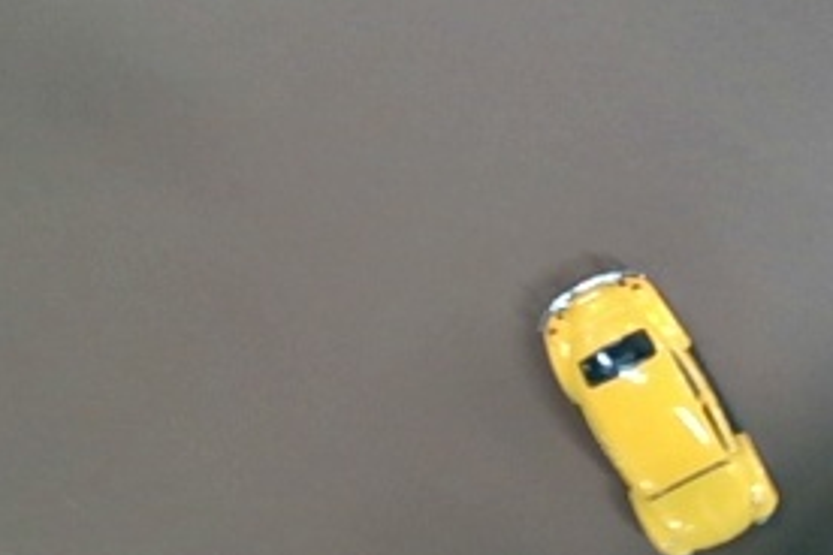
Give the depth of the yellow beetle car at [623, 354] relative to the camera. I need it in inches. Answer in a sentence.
In camera coordinates, the yellow beetle car at [623, 354] has a depth of 15.4 in.

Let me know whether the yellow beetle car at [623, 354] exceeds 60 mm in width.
no

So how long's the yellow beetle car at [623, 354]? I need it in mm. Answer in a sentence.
At full length, the yellow beetle car at [623, 354] measures close to 106 mm.

